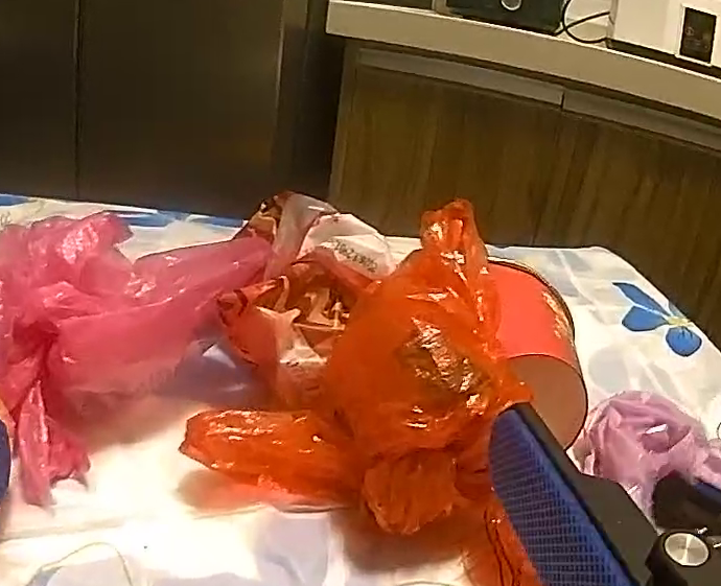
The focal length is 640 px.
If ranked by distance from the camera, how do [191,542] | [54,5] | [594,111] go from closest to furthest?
[191,542]
[594,111]
[54,5]

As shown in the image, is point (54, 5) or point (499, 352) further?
point (54, 5)

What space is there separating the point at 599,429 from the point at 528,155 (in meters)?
0.653

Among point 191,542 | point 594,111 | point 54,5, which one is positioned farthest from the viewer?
point 54,5

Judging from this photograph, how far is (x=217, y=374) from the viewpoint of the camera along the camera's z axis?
0.858ft

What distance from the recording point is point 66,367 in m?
0.189

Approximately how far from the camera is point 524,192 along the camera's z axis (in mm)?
855

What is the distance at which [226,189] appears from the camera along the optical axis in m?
0.869

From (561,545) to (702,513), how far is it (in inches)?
4.91

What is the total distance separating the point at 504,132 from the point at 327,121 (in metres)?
0.267

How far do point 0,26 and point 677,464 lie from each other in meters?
1.131

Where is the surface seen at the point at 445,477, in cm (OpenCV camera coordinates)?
(2.5, 5.3, 17.9)

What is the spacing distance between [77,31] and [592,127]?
75.8cm

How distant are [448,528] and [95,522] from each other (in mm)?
115

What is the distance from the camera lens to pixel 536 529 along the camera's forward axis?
0.099m

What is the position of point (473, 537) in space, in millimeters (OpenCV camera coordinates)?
(40, 82, 205)

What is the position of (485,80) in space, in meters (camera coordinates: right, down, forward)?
(0.172, -0.276, 0.817)

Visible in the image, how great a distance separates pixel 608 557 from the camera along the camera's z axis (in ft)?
0.258

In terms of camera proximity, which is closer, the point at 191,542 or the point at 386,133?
the point at 191,542

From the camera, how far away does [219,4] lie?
76.4 cm

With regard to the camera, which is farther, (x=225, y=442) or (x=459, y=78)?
(x=459, y=78)

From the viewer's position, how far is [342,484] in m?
0.206

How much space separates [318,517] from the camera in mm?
204
